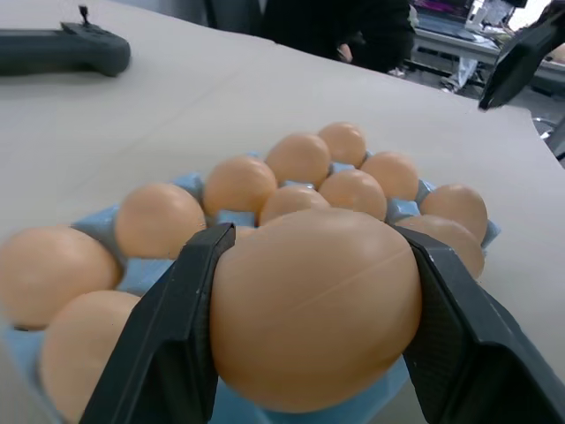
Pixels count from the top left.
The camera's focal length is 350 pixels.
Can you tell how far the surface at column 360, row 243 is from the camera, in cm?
~7.2 cm
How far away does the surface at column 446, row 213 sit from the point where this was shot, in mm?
~219 mm
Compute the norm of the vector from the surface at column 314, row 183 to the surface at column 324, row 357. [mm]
~178 mm
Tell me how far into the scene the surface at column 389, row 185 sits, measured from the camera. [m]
~0.236 m
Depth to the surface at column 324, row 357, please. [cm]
~6.5 cm
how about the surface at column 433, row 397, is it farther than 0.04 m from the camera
yes
